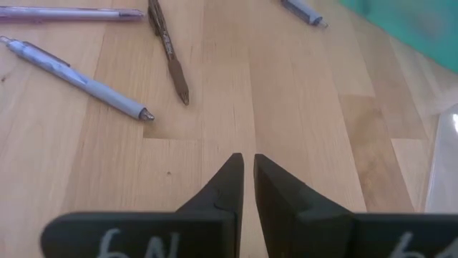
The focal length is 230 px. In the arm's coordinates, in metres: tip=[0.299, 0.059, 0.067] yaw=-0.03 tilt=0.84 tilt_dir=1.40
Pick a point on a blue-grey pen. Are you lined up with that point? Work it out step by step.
Blue-grey pen: at (44, 59)
Spot straight below the gripper: (226, 198)
Gap right in the image ≈ -0.155 m
Gap up in the image ≈ 0.102 m
Image right, in the arm's axes = (cos(yaw), sin(yaw)) = (cos(-0.03), sin(-0.03)) = (1.000, -0.030)
Image up, in the arm's axes = (-sin(yaw), cos(yaw)) = (0.030, 1.000)
Move = gap right × image right + gap up × image up = -0.155 × (1.000, -0.030) + 0.102 × (0.030, 1.000) = (-0.152, 0.107) m
New position = tip + move = (0.299, 0.059) + (-0.152, 0.107) = (0.147, 0.166) m
Distance to move = √((-0.152)² + 0.107²) = 0.186 m
Lined up (within 0.02 m)? 0.186 ≥ 0.02, so no
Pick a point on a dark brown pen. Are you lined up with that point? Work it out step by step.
Dark brown pen: at (154, 11)
Spot straight below the gripper: (226, 198)
Gap right in the image ≈ -0.077 m
Gap up in the image ≈ 0.182 m
Image right, in the arm's axes = (cos(yaw), sin(yaw)) = (cos(-0.03), sin(-0.03)) = (1.000, -0.030)
Image up, in the arm's axes = (-sin(yaw), cos(yaw)) = (0.030, 1.000)
Move = gap right × image right + gap up × image up = -0.077 × (1.000, -0.030) + 0.182 × (0.030, 1.000) = (-0.072, 0.184) m
New position = tip + move = (0.299, 0.059) + (-0.072, 0.184) = (0.227, 0.243) m
Distance to move = √((-0.072)² + 0.184²) = 0.198 m
Lined up (within 0.02 m)? 0.198 ≥ 0.02, so no
